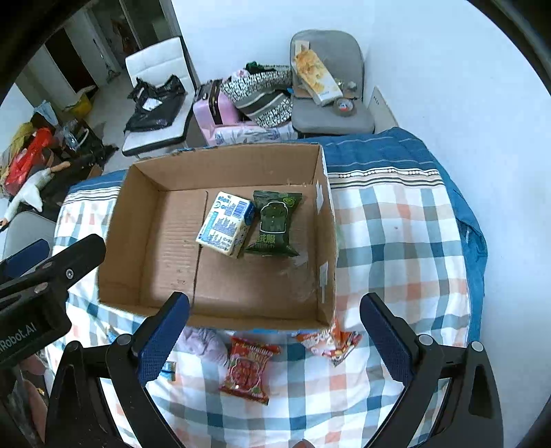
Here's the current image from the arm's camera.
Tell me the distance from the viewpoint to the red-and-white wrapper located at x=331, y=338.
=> 28.2 cm
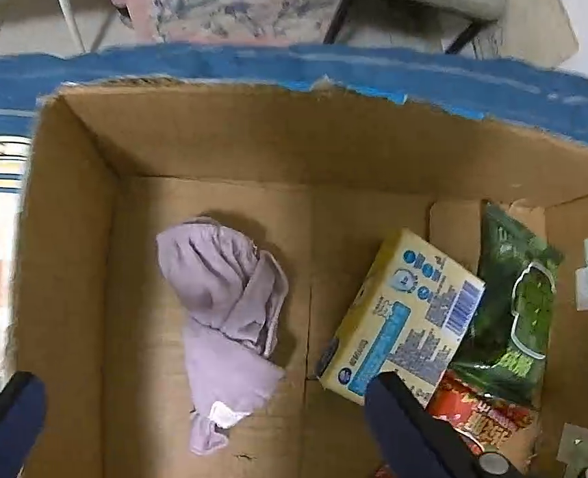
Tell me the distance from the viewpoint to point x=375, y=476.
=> 23.6 cm
